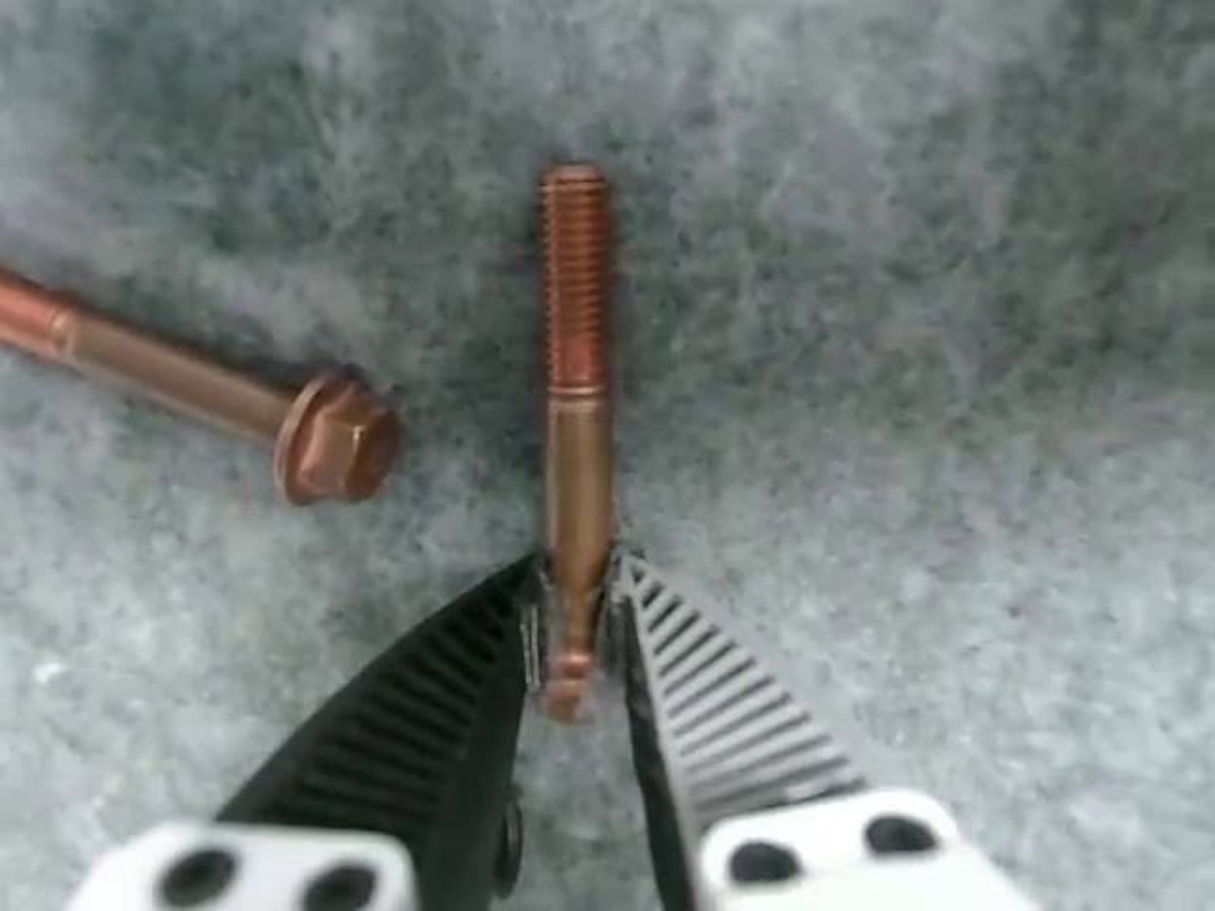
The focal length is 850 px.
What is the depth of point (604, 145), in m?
0.11
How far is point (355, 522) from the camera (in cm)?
13.0
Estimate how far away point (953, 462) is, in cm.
11.4
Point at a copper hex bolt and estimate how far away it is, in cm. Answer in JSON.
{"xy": [331, 435], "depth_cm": 11.2}
